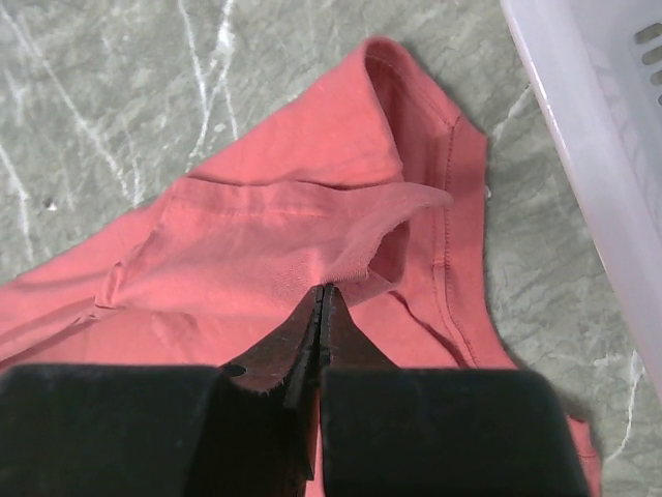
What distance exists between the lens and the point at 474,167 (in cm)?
20.9

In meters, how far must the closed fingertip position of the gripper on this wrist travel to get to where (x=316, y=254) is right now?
0.054

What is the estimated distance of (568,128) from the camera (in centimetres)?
10.4

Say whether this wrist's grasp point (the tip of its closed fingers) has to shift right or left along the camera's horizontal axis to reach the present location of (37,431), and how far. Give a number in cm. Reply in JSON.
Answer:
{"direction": "left", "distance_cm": 1.8}

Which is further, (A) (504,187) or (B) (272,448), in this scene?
(A) (504,187)

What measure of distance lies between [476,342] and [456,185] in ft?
0.292

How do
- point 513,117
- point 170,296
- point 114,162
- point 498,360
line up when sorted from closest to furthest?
1. point 513,117
2. point 498,360
3. point 170,296
4. point 114,162

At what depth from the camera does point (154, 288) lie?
0.900 feet

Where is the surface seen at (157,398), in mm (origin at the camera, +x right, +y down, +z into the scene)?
(-15, 12, 32)

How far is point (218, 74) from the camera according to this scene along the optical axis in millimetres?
263

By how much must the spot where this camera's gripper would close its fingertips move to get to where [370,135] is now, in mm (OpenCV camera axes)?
(21, -75, 56)

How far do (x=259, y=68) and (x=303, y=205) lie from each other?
9.3 centimetres

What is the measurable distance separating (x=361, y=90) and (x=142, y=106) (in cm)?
18.2

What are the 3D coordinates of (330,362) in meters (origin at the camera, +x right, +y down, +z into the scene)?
(-0.002, 0.023, 0.080)

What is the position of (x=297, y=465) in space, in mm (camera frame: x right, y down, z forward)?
(-7, 38, 70)

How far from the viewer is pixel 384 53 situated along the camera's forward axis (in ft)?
0.681

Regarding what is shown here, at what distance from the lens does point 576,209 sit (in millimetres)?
199

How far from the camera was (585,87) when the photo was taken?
0.102m

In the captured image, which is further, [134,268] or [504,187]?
[134,268]

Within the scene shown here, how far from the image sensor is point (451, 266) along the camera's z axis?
0.225 m

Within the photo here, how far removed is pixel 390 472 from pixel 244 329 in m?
0.267

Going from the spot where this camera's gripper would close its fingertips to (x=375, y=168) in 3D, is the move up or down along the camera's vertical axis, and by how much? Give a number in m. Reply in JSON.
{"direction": "up", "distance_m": 0.059}

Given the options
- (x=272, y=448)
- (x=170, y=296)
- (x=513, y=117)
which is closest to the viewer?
(x=272, y=448)

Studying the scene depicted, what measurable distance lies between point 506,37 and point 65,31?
317 millimetres

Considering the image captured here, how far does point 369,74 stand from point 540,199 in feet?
0.360

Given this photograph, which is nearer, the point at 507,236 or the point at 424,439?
the point at 424,439

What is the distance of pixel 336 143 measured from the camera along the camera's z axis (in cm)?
21.8
